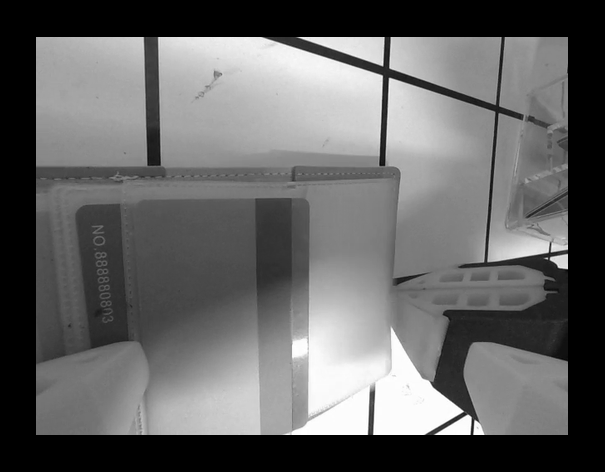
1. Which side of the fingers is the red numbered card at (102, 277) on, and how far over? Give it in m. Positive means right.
-0.053
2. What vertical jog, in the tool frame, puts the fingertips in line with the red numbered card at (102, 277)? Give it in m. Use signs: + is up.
0.025
